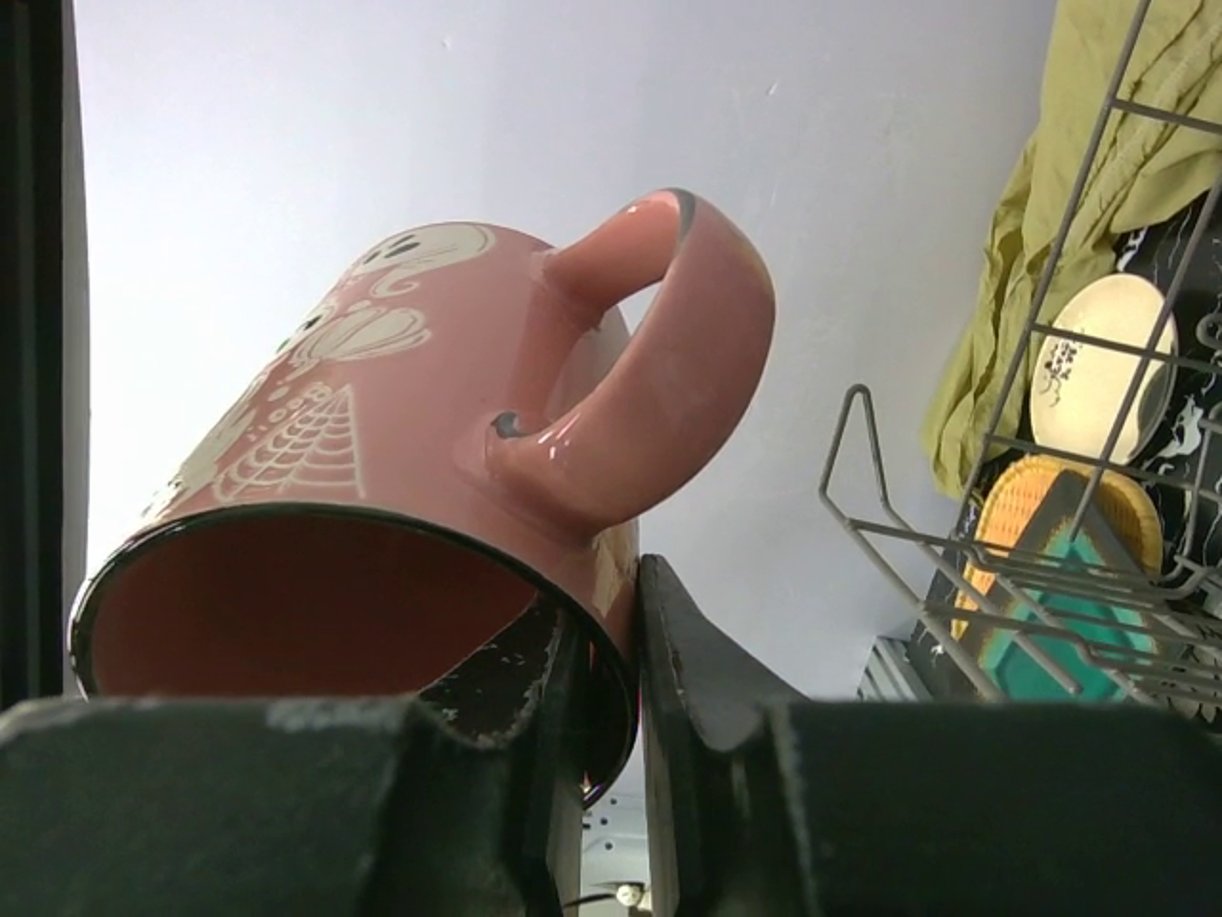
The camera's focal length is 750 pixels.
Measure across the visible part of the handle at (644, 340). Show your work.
Real span ~ 5.1 cm
Endpoints: (583, 534), (691, 196)
Apparent span = sqrt((691 - 583)**2 + (534 - 196)**2) = 355 px
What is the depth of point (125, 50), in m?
0.683
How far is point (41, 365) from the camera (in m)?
2.110
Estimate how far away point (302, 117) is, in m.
0.702
